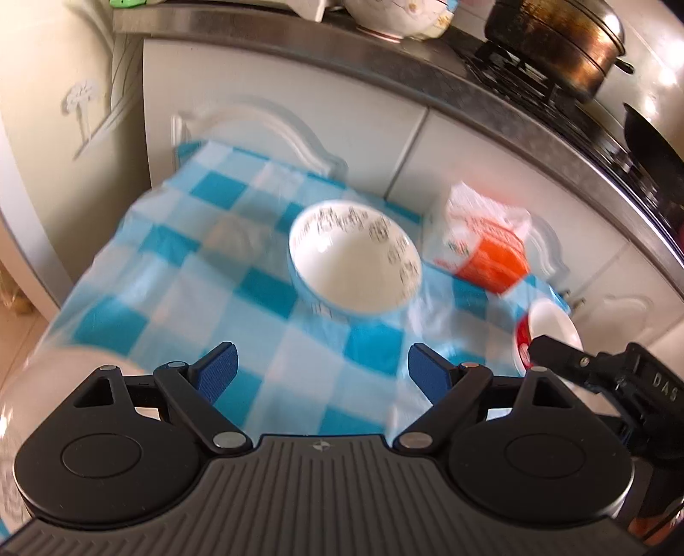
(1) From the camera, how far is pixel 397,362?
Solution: 28.6cm.
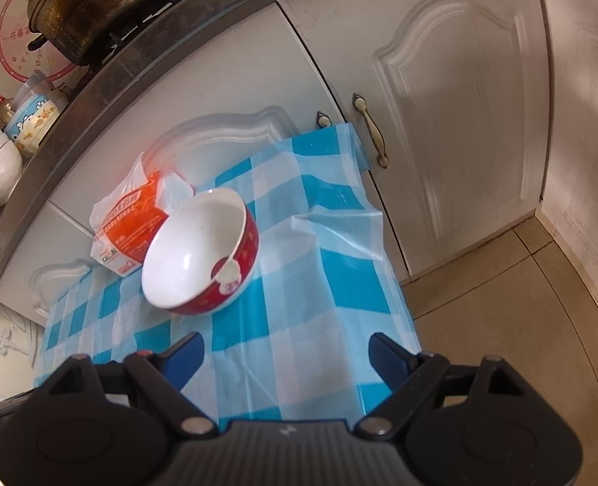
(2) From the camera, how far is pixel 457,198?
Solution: 53.0cm.
